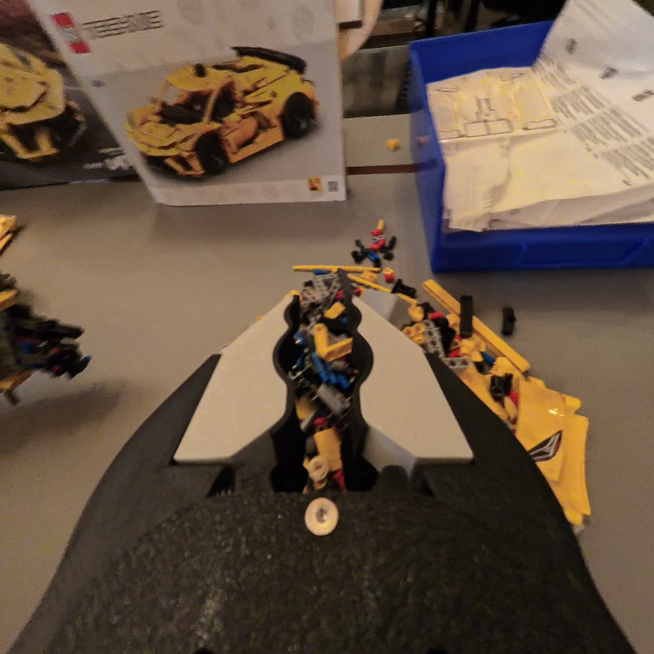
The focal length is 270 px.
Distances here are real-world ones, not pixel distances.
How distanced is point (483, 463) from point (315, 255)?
0.26 meters

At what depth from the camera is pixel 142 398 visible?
0.23 metres

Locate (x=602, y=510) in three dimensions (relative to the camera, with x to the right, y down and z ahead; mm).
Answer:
(154, 103, 153)

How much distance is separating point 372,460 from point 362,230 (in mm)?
275

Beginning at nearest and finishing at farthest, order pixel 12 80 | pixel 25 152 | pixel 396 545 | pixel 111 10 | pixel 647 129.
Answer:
pixel 396 545, pixel 647 129, pixel 111 10, pixel 12 80, pixel 25 152

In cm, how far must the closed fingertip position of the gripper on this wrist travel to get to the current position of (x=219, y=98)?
27.3

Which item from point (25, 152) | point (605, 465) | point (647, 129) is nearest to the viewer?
point (605, 465)

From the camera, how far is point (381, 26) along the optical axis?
7.629 feet

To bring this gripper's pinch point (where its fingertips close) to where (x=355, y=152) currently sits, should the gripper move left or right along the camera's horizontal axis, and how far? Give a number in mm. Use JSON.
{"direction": "right", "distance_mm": 42}

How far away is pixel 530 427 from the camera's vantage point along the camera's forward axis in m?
0.17

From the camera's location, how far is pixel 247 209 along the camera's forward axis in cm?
35.6

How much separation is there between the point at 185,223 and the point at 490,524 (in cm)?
40.9

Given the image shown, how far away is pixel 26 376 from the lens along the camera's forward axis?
0.664 feet

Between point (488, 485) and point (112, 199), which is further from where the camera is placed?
point (112, 199)

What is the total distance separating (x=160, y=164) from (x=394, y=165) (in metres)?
0.30

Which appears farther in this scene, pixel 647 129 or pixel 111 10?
pixel 111 10

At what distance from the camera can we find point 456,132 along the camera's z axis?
0.28m

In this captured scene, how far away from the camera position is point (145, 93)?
0.918 ft

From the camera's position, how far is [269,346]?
0.10 metres

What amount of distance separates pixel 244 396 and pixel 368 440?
3.6 cm

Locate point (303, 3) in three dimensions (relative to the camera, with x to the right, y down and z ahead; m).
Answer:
(-0.019, -0.262, 0.222)

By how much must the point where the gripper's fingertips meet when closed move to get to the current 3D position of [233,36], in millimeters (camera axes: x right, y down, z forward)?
(-82, -240, 89)

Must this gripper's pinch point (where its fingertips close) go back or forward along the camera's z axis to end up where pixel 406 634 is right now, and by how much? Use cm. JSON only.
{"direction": "back", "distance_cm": 11.5}

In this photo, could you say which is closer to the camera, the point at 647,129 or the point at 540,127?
the point at 647,129

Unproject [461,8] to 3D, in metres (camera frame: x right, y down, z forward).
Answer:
(1.117, -2.640, 2.276)

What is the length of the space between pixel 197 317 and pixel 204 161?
0.20 m

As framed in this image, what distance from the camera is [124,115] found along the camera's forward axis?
0.30 metres
